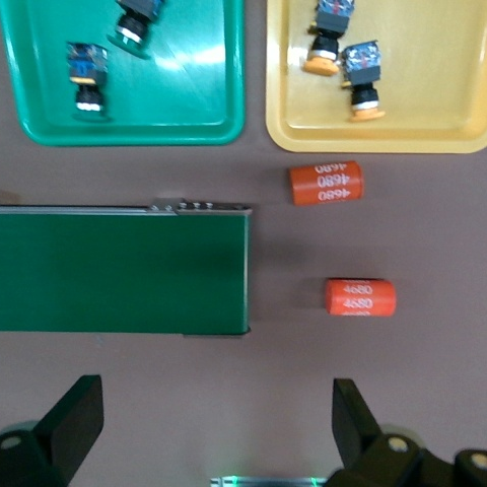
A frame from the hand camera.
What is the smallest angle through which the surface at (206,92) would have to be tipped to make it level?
0 deg
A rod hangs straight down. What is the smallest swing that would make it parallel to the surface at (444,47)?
89 deg
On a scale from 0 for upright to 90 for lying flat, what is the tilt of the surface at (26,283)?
89 deg
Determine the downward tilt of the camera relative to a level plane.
70 deg
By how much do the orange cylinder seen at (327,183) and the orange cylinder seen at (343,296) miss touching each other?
107 millimetres
